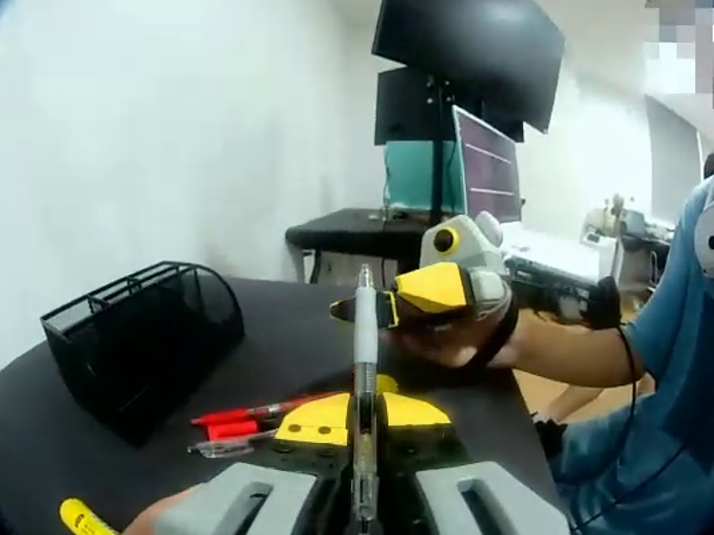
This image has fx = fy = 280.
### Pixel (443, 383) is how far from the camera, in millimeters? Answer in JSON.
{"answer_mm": 266}

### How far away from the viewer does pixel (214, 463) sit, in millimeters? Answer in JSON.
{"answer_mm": 157}

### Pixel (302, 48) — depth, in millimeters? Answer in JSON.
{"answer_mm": 1050}

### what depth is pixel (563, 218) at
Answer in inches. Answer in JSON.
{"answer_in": 76.0}

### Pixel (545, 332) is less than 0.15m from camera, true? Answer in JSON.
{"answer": false}

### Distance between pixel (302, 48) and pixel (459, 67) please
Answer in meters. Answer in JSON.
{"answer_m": 1.054}

